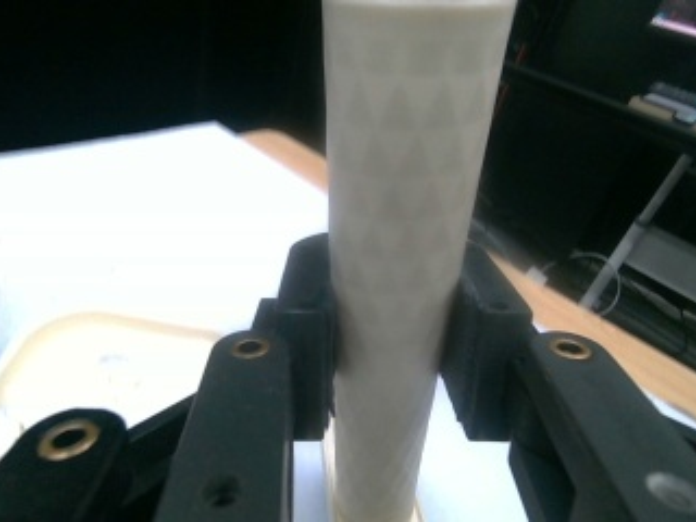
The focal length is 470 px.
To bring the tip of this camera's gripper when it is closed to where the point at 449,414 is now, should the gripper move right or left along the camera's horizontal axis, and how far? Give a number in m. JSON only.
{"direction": "right", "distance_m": 0.053}

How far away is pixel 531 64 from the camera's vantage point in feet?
5.74

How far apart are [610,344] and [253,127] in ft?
4.62

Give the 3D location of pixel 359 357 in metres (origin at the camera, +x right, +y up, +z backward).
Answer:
(0.002, -0.018, -0.089)

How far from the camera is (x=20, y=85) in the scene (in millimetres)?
1039

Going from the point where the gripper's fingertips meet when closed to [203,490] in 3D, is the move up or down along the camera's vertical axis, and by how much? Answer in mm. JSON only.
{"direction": "down", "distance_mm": 17}

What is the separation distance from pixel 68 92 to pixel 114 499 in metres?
1.32

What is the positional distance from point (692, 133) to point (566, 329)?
718 mm

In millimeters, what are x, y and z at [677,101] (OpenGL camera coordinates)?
(748, 363, -1069)

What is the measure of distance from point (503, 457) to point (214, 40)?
4.526 ft

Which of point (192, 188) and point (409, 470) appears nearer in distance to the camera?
point (409, 470)

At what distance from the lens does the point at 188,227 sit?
386mm

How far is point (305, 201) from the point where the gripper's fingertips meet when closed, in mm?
361

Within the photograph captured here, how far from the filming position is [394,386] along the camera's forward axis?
0.299ft

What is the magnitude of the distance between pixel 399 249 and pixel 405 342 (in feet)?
0.07

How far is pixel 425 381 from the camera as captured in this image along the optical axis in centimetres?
9.4

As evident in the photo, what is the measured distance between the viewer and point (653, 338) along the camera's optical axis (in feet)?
5.28

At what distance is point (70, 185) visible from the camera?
1.293 feet

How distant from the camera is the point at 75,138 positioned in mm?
1187

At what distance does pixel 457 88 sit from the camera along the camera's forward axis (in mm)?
61

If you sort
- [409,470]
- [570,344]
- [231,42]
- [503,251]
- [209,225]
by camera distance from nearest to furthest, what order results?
[570,344] → [409,470] → [209,225] → [231,42] → [503,251]

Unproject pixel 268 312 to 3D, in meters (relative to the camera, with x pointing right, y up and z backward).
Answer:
(-0.014, -0.009, -0.084)

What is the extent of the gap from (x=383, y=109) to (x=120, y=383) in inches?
9.68

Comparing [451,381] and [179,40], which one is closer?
[451,381]

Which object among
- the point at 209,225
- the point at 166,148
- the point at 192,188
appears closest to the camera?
the point at 209,225

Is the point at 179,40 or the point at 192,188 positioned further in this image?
the point at 179,40

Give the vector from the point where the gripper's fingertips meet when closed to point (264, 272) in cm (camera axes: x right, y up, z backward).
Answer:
(-7.2, -0.3, -24.7)
